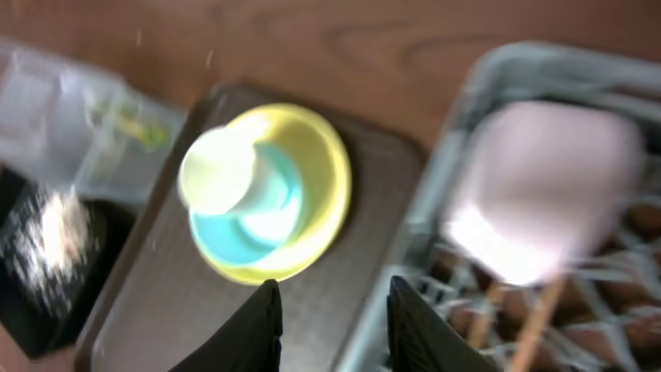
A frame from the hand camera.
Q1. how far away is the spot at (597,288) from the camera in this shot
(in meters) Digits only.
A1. 0.243

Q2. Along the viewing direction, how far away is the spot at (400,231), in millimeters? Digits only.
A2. 309

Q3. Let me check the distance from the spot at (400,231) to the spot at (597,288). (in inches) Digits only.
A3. 5.9

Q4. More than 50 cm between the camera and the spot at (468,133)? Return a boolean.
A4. false

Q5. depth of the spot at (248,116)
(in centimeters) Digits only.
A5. 37.2

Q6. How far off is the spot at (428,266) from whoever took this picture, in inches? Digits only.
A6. 11.3

